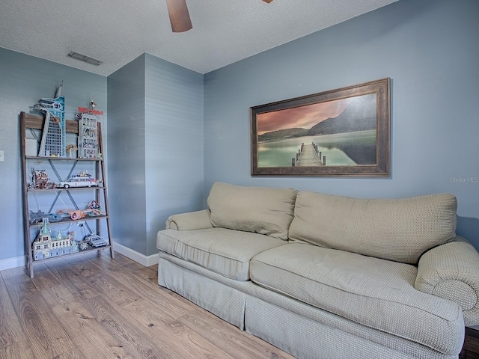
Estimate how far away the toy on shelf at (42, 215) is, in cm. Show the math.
Opposite edges: (29, 218), (63, 216)
True size ≈ 38.1 cm
Size in pixels = √((63 − 29)² + (218 − 216)²) = 34 px
Focal length ≈ 250 px
Distance = focal length × true size / size in pixels = 250 × 38.1 / 34 = 280.1 cm
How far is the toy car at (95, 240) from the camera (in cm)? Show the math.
Opposite edges: (86, 235), (104, 246)
True size ≈ 25.3 cm
Size in pixels = √((104 − 86)² + (246 − 235)²) = 21 px
Distance = focal length × true size / size in pixels = 250 × 25.3 / 21 = 301.2 cm
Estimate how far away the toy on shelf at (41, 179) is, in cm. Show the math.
Opposite edges: (29, 184), (51, 184)
True size ≈ 24.1 cm
Size in pixels = 51 − 29 = 22 px
Distance = focal length × true size / size in pixels = 250 × 24.1 / 22 = 273.9 cm
